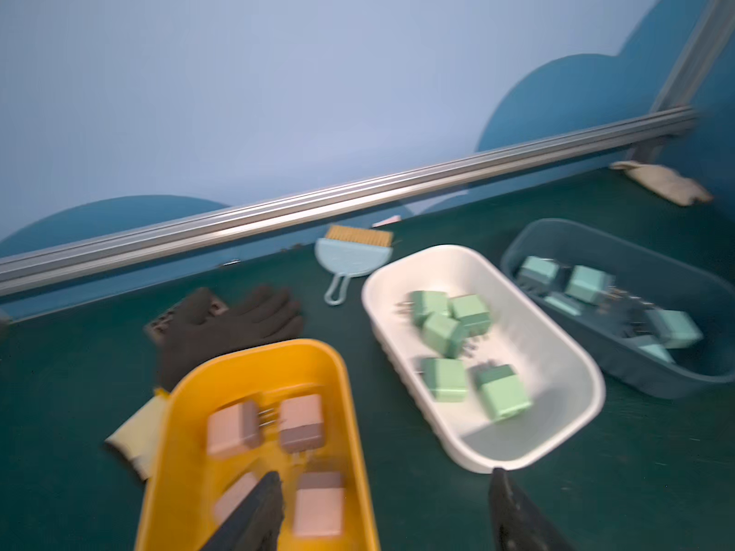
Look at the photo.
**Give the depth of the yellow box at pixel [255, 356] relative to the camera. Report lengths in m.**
Roughly 0.308 m.

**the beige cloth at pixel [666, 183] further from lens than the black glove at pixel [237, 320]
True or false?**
true

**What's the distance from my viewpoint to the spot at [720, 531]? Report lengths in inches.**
Its depth is about 9.0 in.

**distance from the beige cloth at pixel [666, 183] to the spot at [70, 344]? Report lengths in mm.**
The distance is about 969 mm.

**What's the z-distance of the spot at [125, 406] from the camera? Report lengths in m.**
About 0.349 m.

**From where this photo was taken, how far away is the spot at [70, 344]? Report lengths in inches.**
Roughly 16.2 in.

